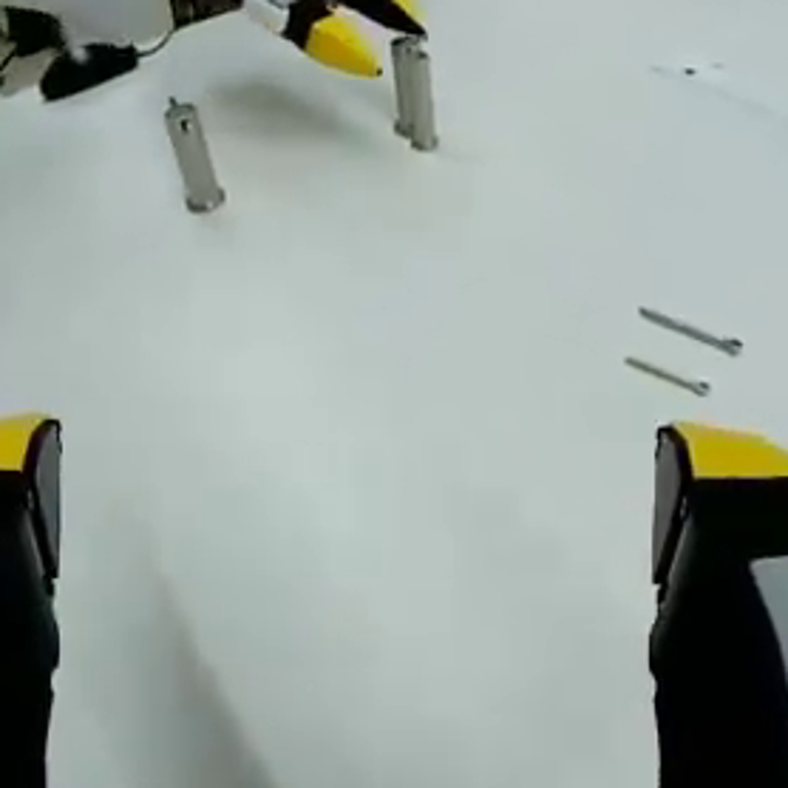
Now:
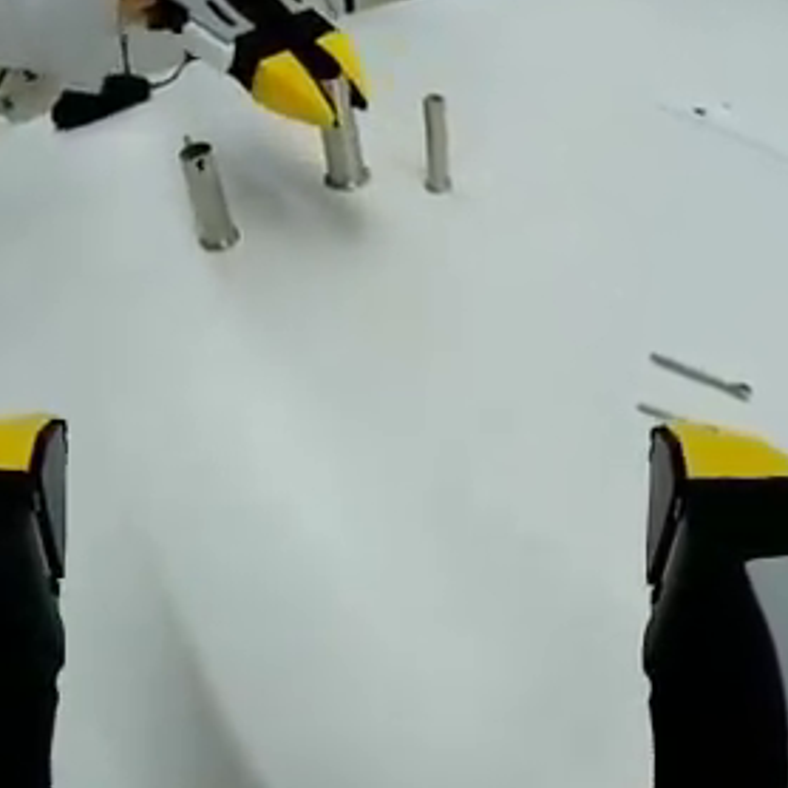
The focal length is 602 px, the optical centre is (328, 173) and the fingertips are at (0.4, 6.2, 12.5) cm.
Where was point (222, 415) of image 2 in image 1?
[210, 381]
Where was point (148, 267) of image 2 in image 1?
[136, 232]
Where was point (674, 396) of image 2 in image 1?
[664, 351]
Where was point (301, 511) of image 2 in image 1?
[292, 483]
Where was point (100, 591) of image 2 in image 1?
[94, 575]
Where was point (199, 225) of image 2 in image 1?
[186, 187]
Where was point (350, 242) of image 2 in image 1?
[338, 201]
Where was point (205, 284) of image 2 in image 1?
[193, 248]
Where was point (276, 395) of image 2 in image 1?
[263, 358]
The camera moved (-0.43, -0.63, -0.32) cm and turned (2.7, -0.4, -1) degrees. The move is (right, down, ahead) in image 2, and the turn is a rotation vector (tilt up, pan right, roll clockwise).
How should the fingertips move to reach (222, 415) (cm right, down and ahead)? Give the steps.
In image 1: (210, 381)
Lens distortion: too large to triangulate
Depth ≈ 24.9 cm
Right of the camera ≈ -4.7 cm
Down from the camera ≈ 10.8 cm
Offset = (right, down, depth) − fingertips = (-4.7, 10.8, 24.9) − (0.4, 6.2, 12.5) = (-5.1, 4.6, 12.4) cm
Is that point where the fingertips would close? no
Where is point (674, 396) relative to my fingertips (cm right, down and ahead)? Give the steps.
In image 1: (664, 351)
Lens distortion: too large to triangulate
Depth ≈ 21.6 cm
Right of the camera ≈ 15.0 cm
Down from the camera ≈ 9.7 cm
Offset = (right, down, depth) − fingertips = (15.0, 9.7, 21.6) − (0.4, 6.2, 12.5) = (14.6, 3.5, 9.1) cm
Is that point where the fingertips would close? no
